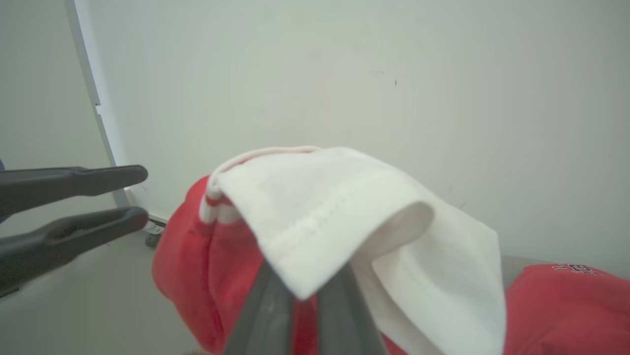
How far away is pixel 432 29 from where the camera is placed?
1.381 ft

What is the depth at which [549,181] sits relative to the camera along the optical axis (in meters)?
0.443

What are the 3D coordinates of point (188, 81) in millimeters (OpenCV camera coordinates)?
(-354, -325, 659)

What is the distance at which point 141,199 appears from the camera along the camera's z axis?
0.958 meters

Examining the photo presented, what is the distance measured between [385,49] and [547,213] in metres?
0.466

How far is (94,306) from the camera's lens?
66.6 centimetres

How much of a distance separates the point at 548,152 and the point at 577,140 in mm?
47

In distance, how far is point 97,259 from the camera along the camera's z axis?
0.829 m

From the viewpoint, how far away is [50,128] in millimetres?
678

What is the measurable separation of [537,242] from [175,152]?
1014 millimetres

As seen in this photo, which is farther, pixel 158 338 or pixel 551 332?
pixel 158 338

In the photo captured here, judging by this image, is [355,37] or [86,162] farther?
[86,162]

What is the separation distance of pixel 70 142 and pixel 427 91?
104.7cm

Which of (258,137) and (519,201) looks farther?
(258,137)

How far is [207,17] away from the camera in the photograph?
1.848ft

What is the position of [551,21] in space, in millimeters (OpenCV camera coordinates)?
(384, -285, 354)

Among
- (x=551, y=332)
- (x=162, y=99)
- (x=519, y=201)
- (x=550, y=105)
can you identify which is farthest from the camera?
(x=162, y=99)

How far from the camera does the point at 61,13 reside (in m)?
0.642

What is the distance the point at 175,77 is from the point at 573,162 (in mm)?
956

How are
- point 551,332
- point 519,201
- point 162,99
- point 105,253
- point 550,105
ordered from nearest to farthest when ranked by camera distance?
point 551,332 → point 550,105 → point 519,201 → point 162,99 → point 105,253

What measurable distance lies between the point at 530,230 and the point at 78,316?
116.4cm

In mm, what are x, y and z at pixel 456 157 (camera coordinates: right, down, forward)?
(293, -84, 490)

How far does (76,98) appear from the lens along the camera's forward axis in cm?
72.2
